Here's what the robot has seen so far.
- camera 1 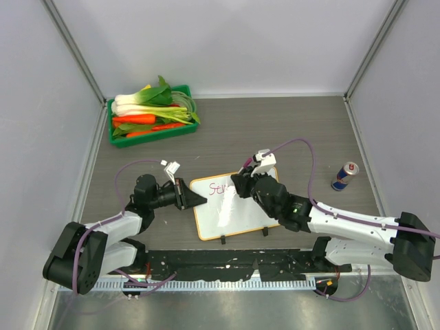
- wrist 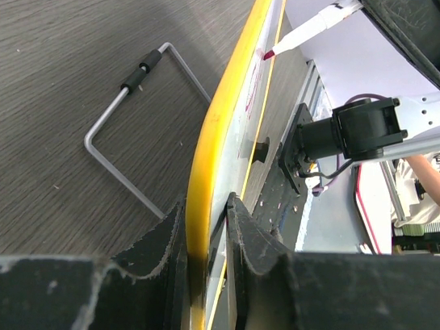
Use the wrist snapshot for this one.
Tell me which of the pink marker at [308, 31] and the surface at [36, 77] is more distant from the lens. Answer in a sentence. As for the pink marker at [308, 31] and the surface at [36, 77], the farther away is the surface at [36, 77].
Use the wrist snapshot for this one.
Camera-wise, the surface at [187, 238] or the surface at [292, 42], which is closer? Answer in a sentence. When the surface at [187, 238] and the surface at [292, 42] are compared by distance to the camera, the closer is the surface at [187, 238].
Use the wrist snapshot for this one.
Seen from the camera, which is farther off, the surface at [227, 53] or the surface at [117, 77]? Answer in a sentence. Of the pair the surface at [227, 53] and the surface at [117, 77], the one farther out is the surface at [227, 53].
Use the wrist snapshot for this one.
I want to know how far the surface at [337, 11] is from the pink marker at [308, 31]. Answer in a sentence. A straight line from the surface at [337, 11] to the pink marker at [308, 31] would be 0.016 m long.
